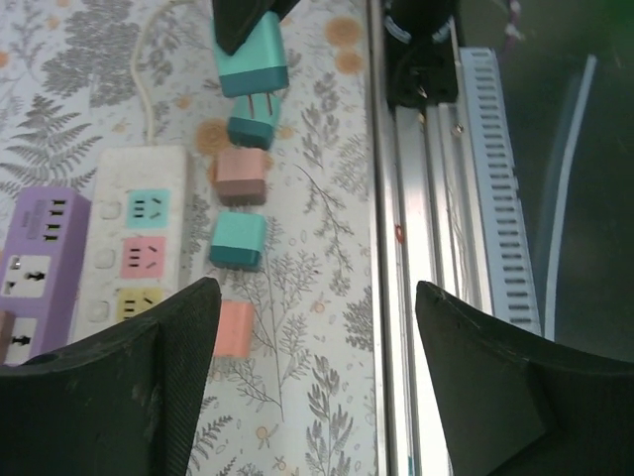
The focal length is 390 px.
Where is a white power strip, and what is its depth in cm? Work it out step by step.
Pixel: (137, 247)
Endpoints: (88, 238), (187, 253)
Span in the image = √((187 - 88)² + (253 - 238)²) = 100 px
True span ≈ 8.0 cm
Distance = focal length · true span / span in the image = 390 · 8.0 / 100 = 31.2 cm
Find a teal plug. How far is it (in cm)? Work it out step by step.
Pixel: (256, 69)
Endpoints: (215, 60), (283, 49)
Span in the image = √((283 - 215)² + (60 - 49)²) = 69 px
True span ≈ 4.3 cm
Distance = focal length · true span / span in the image = 390 · 4.3 / 69 = 24.3 cm
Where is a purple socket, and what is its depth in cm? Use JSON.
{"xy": [50, 222], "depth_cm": 31.9}
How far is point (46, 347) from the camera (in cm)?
29.6
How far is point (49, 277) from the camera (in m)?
0.31
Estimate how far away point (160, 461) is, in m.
0.10
